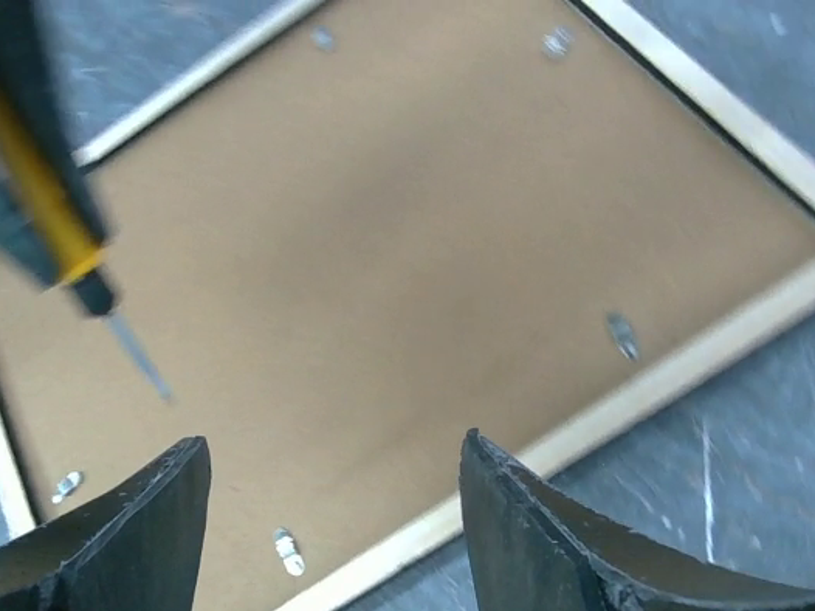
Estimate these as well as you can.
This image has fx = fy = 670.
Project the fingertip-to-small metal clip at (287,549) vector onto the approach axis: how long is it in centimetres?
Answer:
6.0
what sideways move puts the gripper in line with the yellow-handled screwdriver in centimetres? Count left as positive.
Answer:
8.3
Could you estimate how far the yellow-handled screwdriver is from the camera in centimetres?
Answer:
18.5
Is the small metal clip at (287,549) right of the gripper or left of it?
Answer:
left
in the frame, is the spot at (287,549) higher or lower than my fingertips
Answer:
lower
